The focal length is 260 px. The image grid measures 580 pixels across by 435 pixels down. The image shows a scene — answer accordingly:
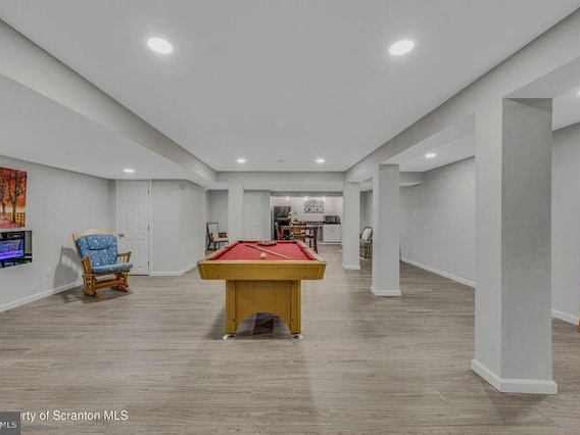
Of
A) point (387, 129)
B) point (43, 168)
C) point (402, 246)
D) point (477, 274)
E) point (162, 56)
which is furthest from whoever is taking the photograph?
point (402, 246)

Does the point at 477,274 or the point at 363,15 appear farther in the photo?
the point at 477,274

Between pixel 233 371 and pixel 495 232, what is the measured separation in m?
2.36

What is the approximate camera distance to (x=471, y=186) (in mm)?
5115

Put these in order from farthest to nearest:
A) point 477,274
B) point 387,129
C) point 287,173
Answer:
point 287,173
point 387,129
point 477,274

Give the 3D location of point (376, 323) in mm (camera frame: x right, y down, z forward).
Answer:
(1059, 1313, 3295)

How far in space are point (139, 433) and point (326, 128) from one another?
3.27m

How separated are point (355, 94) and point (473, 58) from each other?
84cm

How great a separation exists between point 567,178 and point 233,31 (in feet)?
14.0

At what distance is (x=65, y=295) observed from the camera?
13.7ft

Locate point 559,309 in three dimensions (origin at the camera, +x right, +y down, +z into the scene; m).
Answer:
(3.41, 1.18, 3.51)

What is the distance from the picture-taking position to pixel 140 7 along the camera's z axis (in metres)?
1.32

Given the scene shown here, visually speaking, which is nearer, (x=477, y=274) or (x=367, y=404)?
(x=367, y=404)

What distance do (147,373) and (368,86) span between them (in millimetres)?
3055

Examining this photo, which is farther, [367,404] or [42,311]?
[42,311]

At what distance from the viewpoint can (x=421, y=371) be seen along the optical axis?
2305 millimetres

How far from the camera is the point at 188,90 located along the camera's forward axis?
2213mm

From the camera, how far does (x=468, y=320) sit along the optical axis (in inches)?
135

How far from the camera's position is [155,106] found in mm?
2530

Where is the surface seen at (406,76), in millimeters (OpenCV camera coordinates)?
(902, -1102, 2077)

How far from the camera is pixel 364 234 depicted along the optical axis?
362 inches

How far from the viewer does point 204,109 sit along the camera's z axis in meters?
2.62

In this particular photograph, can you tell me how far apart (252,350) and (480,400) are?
1.84 metres
